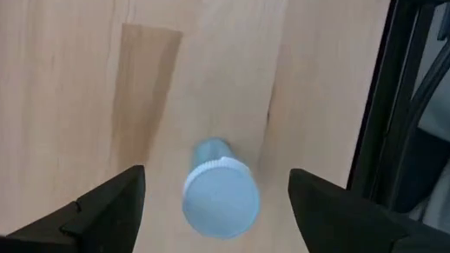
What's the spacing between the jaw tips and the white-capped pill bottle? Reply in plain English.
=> The white-capped pill bottle is located 0.8 cm from the end effector's fingertips.
